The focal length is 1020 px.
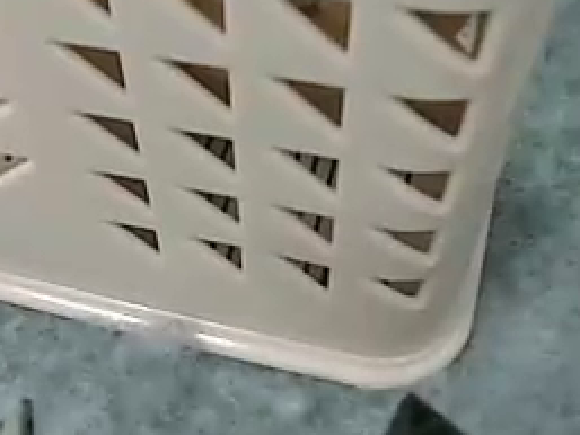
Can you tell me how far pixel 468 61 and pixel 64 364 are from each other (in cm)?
11.3

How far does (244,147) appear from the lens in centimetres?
15.2

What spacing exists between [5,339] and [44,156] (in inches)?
2.29

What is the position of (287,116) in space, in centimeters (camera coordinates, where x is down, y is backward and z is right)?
(-1.4, -14.4, 0.0)

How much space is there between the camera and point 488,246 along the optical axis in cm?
22.1

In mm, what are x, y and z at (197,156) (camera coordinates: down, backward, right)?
(-9, -157, -14)

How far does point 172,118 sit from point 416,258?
0.05 meters

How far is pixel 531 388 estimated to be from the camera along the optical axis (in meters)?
0.20

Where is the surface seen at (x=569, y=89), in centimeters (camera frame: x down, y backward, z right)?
(-2.9, -24.4, 6.2)

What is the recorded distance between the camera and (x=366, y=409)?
20.0 centimetres

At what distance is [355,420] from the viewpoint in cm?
19.9

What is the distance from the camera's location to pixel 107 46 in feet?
0.46

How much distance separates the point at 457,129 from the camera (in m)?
0.14

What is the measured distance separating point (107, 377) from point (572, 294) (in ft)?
0.31

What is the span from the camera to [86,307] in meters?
0.21

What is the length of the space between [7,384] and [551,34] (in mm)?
150

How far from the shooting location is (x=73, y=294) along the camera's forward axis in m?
0.21
